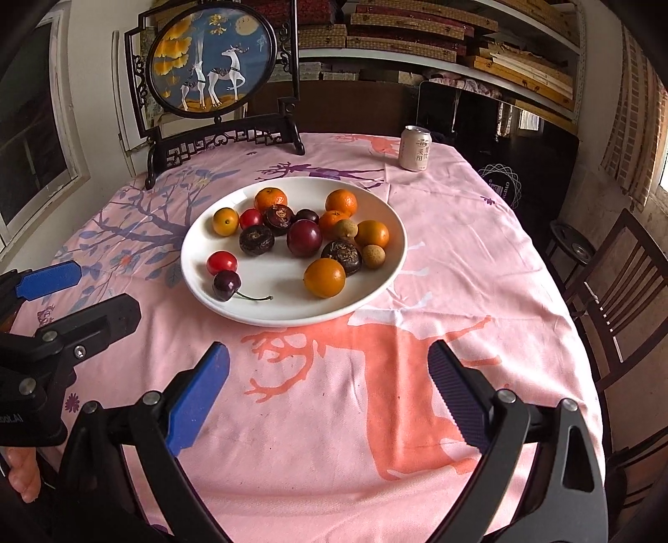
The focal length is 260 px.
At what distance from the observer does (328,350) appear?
212 millimetres

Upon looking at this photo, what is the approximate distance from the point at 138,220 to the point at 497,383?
563 millimetres

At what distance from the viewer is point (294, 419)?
0.170m

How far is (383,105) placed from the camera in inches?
38.73

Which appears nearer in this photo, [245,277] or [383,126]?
[245,277]

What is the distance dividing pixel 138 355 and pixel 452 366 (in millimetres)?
264

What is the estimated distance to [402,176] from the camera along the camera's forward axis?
1.490 ft

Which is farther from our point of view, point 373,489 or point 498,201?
point 498,201

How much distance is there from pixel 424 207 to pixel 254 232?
256mm

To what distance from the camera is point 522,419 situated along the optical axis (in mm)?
52

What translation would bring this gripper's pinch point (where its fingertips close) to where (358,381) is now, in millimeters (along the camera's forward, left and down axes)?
(63, -21, 50)

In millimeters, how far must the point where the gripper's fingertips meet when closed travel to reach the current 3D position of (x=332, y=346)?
90

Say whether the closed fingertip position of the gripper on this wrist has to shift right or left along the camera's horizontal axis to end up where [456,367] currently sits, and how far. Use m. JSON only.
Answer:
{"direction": "right", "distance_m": 0.048}

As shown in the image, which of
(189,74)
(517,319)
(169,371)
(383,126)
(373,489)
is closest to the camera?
(373,489)

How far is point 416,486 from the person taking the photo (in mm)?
116

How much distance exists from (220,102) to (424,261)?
1.809 feet

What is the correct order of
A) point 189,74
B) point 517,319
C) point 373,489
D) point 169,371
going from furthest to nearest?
1. point 189,74
2. point 517,319
3. point 169,371
4. point 373,489

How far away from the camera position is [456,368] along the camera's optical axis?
0.283 feet

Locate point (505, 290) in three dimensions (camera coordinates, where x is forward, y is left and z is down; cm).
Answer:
(24.8, -20.3, 2.0)

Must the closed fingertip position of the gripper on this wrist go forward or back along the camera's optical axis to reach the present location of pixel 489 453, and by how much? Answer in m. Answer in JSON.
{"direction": "back", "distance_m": 0.085}

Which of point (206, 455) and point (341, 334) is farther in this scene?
point (341, 334)

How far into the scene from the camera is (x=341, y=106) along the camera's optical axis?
102.4 cm

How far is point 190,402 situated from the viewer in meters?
0.072

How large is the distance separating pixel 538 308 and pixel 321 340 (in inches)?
9.84

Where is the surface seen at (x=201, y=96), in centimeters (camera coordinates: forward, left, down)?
(42.9, 29.2, -40.1)

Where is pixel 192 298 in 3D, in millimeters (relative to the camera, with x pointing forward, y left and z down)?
(248, 148, 27)

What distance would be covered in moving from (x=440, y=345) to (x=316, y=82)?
127.7cm
